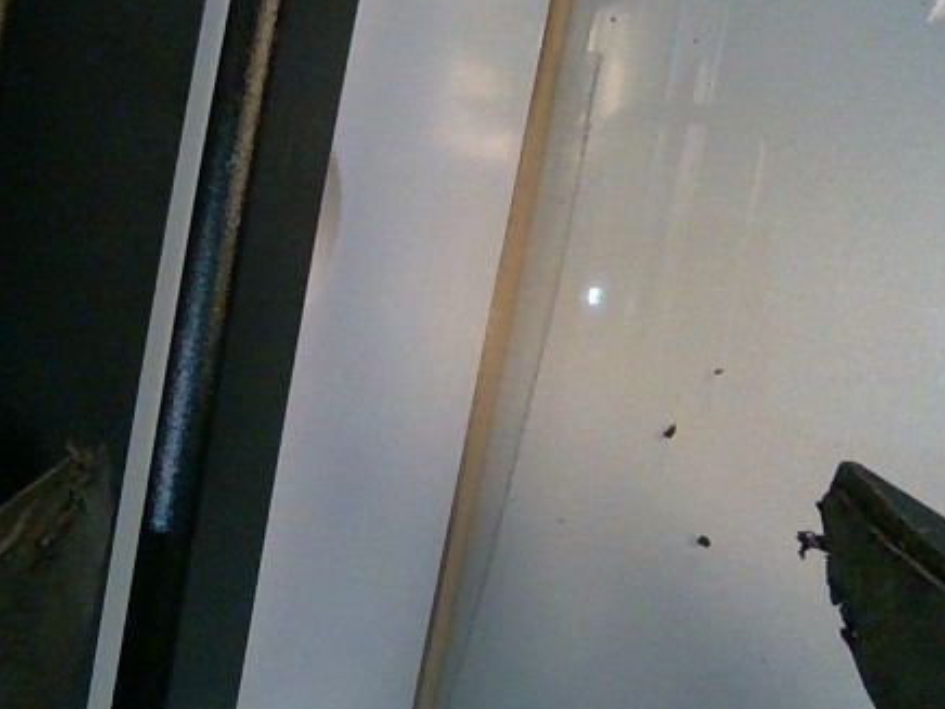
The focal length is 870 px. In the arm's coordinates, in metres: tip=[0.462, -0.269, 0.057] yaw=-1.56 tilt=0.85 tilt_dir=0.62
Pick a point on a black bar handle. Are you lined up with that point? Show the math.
Black bar handle: at (211, 207)
Where the gripper would land, going straight down: (706, 457)
Offset right in the picture ≈ -0.010 m
Offset up in the picture ≈ 0.027 m
Picture right, in the arm's axes = (cos(yaw), sin(yaw)) = (cos(-1.56), sin(-1.56)) = (0.011, -1.000)
Picture up, in the arm's axes = (-sin(yaw), cos(yaw)) = (1.000, 0.011)
Move = offset right · picture right + offset up · picture up = -0.010 · (0.011, -1.000) + 0.027 · (1.000, 0.011) = (0.027, 0.010) m
Target = tip + move = (0.462, -0.269) + (0.027, 0.010) = (0.489, -0.259) m
Distance to move = √(0.027² + 0.010²) = 0.029 m
Lined up (within 0.02 m)? 0.029 ≥ 0.02, so no
